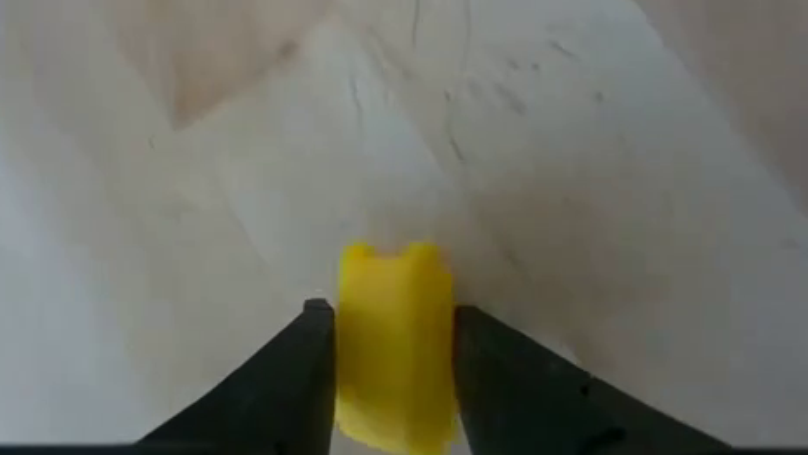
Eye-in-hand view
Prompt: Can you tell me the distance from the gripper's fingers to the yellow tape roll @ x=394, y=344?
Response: 1.3 cm

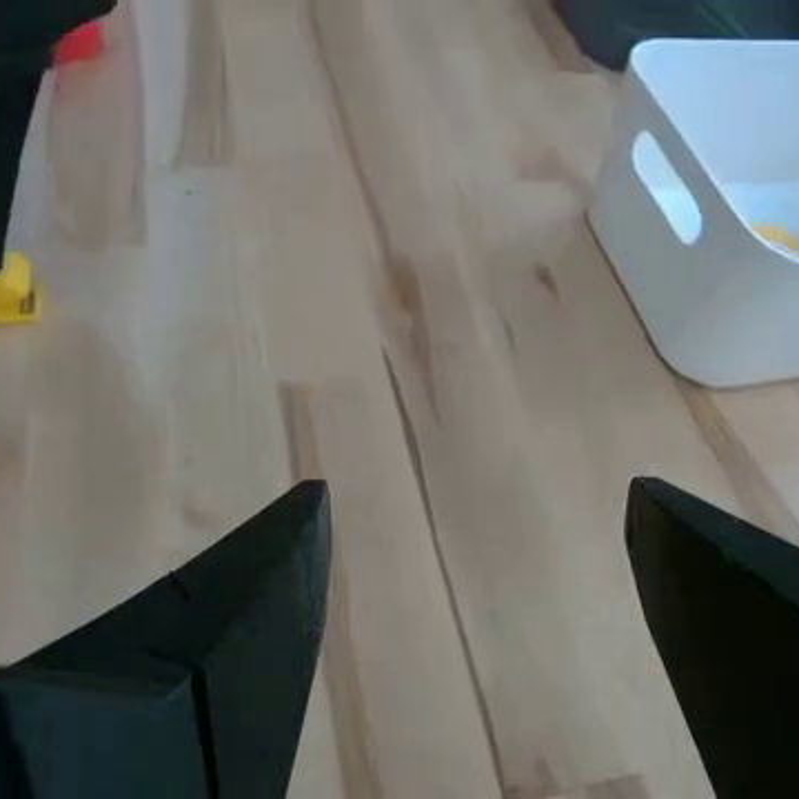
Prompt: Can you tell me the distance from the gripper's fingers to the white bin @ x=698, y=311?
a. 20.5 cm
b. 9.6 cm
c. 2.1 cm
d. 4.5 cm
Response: a.

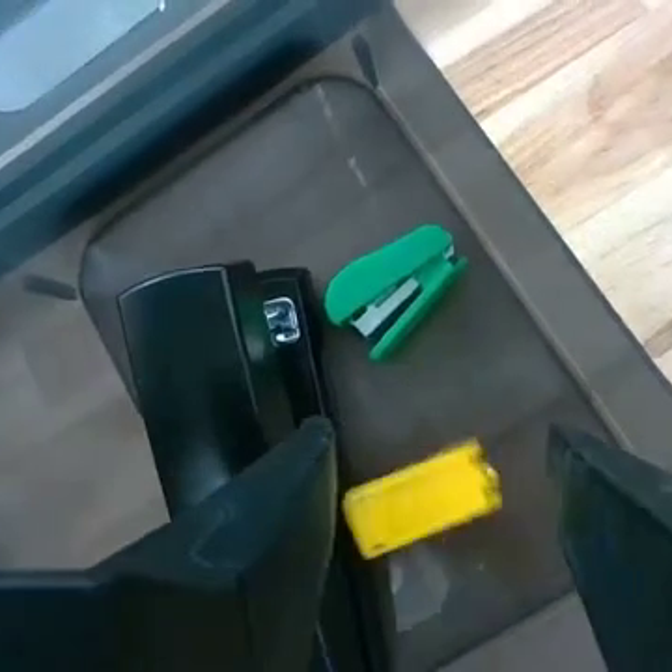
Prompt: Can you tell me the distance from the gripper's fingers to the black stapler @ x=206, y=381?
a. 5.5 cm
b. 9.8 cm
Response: a.

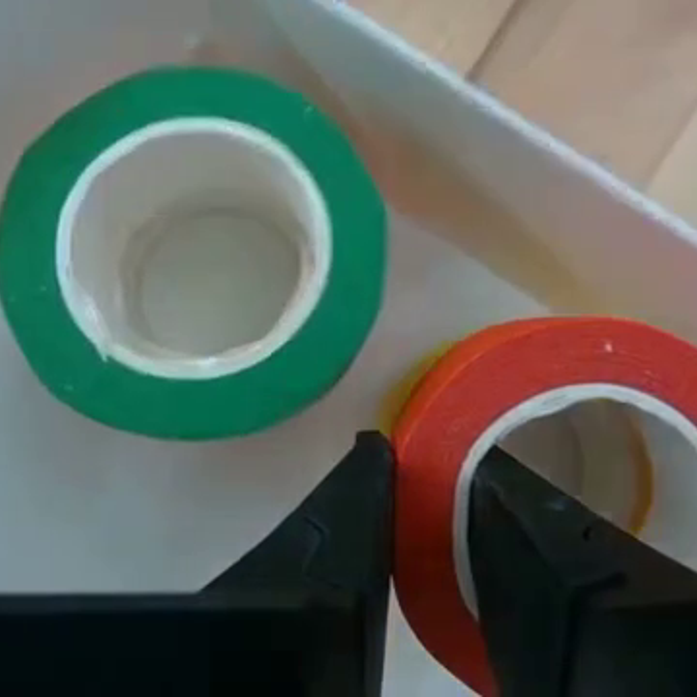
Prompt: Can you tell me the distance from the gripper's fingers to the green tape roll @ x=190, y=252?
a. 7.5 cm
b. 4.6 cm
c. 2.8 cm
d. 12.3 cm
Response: a.

